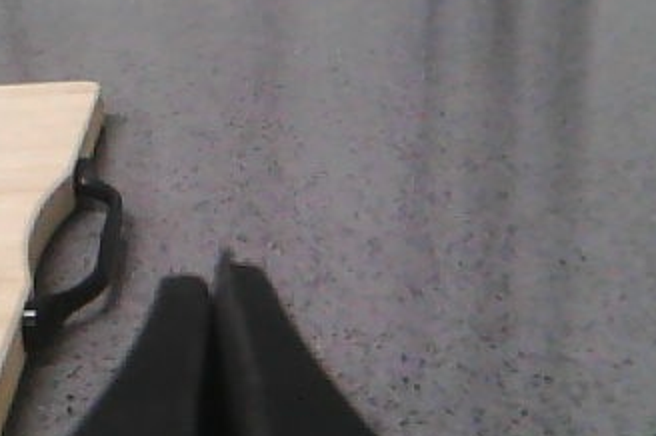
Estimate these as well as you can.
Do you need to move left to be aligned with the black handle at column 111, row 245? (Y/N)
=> Y.
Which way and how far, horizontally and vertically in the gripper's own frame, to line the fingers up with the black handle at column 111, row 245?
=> Left 1.4 inches; down 3.9 inches.
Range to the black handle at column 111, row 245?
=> 13.1 inches.
